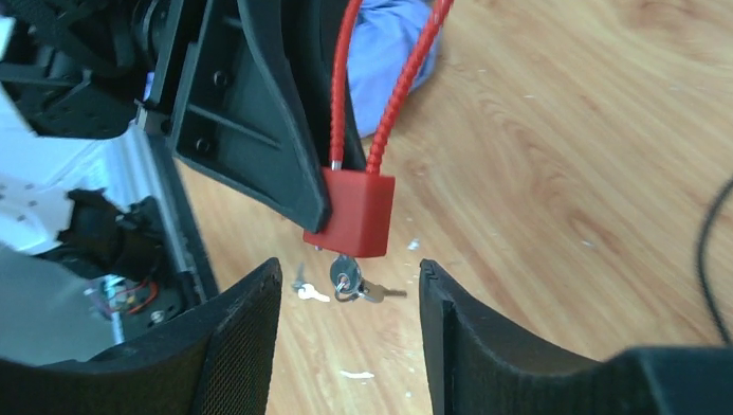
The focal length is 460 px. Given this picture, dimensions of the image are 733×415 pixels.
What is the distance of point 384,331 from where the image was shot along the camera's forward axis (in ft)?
1.444

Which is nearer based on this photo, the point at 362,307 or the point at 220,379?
the point at 220,379

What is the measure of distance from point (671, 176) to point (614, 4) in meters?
0.198

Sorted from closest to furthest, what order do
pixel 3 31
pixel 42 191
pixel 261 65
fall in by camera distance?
pixel 261 65 → pixel 3 31 → pixel 42 191

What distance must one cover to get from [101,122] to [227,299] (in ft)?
0.779

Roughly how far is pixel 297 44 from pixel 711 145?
1.196ft

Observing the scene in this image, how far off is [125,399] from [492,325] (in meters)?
0.065

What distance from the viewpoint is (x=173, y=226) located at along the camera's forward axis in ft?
2.075

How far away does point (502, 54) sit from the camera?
0.497 metres

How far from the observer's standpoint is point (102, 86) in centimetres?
26.5

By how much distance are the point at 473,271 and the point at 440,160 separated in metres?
0.126

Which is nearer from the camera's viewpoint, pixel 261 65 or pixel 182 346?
pixel 182 346

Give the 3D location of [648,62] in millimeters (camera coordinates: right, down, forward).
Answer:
(265, -135, 422)

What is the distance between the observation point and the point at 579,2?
0.478 meters

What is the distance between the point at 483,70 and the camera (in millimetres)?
500

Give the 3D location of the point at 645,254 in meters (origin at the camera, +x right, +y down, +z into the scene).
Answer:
(0.228, 0.038, 0.366)

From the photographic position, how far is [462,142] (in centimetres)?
47.9

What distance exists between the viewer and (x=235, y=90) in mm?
196

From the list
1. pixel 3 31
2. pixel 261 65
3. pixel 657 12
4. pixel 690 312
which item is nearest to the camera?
pixel 261 65

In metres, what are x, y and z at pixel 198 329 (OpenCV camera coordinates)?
(-0.033, 0.024, 0.088)

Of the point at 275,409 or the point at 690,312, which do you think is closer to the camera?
the point at 690,312

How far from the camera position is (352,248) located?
16.6 centimetres

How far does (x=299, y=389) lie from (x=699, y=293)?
0.361 m
